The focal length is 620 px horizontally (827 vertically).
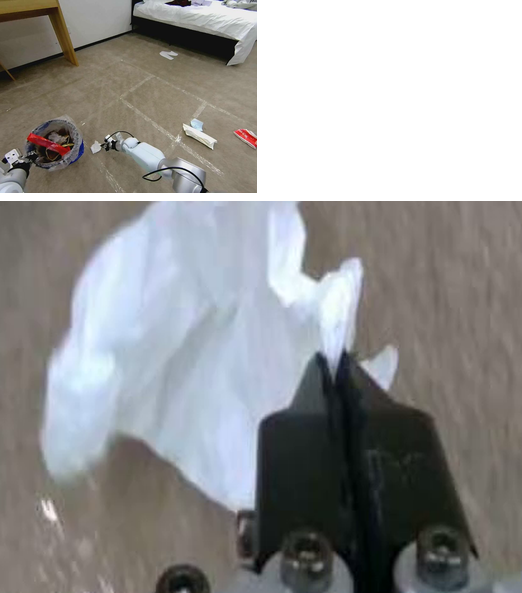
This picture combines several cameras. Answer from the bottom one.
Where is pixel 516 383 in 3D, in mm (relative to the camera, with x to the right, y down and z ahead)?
(64, -3, 153)

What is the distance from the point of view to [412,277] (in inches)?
6.79

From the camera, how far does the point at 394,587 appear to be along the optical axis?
90mm

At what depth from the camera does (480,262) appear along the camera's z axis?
16.6cm

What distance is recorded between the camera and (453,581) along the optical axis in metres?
0.088

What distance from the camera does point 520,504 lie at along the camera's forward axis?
5.65 inches

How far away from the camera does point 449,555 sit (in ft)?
0.290

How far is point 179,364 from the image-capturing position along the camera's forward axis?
17.3 cm

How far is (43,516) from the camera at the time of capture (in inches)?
7.62

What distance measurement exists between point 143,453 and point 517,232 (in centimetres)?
11.6

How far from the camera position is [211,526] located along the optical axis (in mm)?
171

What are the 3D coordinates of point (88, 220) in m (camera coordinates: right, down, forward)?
(-0.063, -0.049, 0.229)

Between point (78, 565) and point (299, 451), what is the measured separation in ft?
0.320

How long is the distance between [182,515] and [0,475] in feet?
0.231

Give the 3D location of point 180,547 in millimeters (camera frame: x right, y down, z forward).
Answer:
(-22, 32, 174)

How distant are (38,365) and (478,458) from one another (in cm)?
14.7
